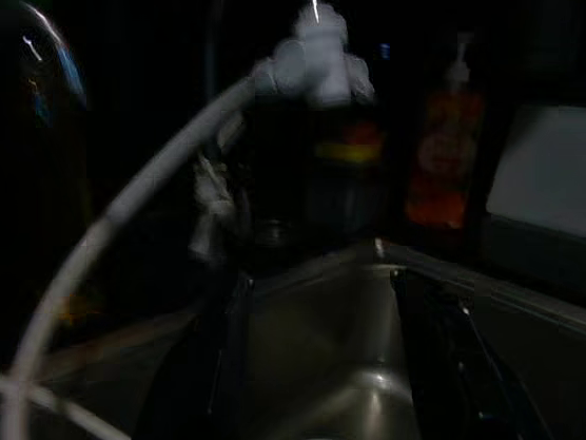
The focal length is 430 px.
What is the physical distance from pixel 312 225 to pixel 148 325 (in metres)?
0.284

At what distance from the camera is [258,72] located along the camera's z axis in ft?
0.905

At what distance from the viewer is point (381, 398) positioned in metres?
0.553

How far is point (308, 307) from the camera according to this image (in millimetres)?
481

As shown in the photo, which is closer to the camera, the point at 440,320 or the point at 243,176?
the point at 440,320

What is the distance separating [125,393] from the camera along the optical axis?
342mm

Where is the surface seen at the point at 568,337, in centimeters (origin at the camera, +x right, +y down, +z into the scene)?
(28.8, 12.3, 44.4)

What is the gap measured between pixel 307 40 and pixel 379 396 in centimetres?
45.9

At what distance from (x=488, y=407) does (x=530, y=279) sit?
1.660 feet

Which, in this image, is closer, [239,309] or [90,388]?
[239,309]

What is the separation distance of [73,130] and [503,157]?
649mm

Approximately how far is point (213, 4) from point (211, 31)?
0.87 inches

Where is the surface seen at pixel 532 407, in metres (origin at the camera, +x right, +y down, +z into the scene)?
(0.037, 0.029, 0.066)

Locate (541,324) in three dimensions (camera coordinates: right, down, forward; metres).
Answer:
(0.270, 0.114, 0.462)

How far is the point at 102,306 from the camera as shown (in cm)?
37.1

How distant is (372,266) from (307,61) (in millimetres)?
350

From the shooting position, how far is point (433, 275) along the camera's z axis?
21.85 inches

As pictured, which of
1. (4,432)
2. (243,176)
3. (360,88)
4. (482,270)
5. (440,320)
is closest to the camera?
(440,320)

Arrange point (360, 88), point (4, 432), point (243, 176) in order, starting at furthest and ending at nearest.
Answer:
point (243, 176) → point (360, 88) → point (4, 432)

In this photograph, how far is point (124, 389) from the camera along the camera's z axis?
34.1cm

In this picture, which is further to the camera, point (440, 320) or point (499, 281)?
point (499, 281)

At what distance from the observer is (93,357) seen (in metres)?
0.332

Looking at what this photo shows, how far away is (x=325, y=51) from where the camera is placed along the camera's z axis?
0.873ft
